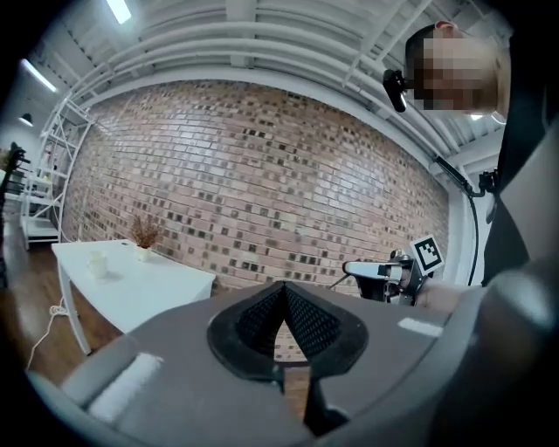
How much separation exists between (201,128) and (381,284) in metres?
1.301

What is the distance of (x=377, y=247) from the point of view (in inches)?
37.35

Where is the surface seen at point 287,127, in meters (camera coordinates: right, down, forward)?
(0.050, -0.719, 0.897)

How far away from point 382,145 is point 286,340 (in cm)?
193.5

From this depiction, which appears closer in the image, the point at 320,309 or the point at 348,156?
the point at 320,309

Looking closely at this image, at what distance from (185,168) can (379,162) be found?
1.619m

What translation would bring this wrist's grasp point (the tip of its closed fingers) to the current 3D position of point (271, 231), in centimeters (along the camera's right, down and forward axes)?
(-7.3, 1.8, 72.5)

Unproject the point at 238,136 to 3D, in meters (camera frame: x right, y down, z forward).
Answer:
(-0.308, -0.611, 0.839)

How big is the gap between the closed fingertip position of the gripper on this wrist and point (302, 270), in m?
0.803

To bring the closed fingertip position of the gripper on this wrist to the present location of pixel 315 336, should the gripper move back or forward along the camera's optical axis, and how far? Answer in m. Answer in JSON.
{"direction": "back", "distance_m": 0.044}

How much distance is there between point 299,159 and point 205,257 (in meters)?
0.924

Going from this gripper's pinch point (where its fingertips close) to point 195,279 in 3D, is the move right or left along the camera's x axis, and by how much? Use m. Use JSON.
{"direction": "left", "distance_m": 0.484}

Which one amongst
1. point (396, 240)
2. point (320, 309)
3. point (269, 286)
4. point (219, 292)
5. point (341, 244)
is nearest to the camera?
point (320, 309)

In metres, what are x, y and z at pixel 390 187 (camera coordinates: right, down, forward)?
(1.029, -0.315, 1.012)

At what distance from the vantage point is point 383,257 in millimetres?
954

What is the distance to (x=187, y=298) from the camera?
446 mm

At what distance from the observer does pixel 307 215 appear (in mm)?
875

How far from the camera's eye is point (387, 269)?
7.38 inches

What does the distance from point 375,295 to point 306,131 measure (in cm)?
111.2

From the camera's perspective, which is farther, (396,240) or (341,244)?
(396,240)

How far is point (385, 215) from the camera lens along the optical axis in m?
0.980

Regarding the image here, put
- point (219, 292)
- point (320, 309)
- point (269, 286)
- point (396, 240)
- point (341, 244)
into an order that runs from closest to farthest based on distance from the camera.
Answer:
1. point (320, 309)
2. point (269, 286)
3. point (219, 292)
4. point (341, 244)
5. point (396, 240)

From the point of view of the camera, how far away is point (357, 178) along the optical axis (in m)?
0.956

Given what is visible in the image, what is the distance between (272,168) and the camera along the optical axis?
861 mm

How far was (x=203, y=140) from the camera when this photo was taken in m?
0.798

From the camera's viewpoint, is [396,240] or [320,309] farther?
[396,240]

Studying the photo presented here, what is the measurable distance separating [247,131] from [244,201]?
1.763ft
